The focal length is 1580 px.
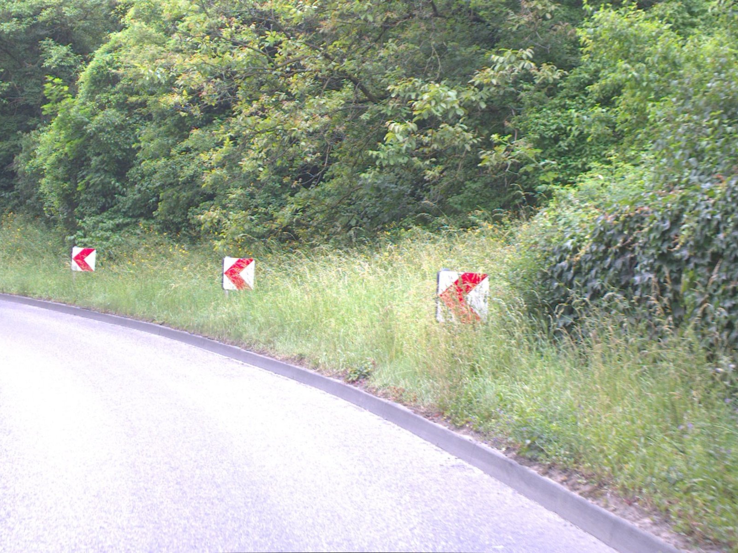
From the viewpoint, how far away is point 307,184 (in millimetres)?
33390

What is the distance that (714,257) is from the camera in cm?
1054

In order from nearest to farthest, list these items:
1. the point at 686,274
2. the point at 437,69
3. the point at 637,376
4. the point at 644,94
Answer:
1. the point at 637,376
2. the point at 686,274
3. the point at 644,94
4. the point at 437,69

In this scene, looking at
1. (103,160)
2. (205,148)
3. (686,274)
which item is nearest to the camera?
(686,274)

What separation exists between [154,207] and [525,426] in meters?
28.4

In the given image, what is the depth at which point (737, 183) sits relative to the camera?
35.9 ft

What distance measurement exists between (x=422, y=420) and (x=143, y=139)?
87.6ft

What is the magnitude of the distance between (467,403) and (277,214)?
19958 mm

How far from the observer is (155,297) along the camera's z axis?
2841cm

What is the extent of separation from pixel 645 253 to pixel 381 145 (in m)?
17.8

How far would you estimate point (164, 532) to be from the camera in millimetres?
8575

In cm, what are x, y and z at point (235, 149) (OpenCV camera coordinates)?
(-244, -232, 2889)

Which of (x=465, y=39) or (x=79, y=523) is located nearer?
(x=79, y=523)

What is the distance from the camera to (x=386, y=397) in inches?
574

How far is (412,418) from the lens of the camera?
13.2 m

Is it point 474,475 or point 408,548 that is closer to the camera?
point 408,548

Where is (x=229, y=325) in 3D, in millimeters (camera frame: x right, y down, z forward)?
(-2039, 713, 22978)

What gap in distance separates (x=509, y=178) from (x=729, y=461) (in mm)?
15495

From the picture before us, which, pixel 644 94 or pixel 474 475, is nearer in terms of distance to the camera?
pixel 474 475

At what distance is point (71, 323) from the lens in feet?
91.9

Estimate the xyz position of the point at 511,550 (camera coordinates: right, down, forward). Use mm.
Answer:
(733, 1395, 8121)

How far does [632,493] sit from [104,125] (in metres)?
31.5

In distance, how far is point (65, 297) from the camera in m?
33.4
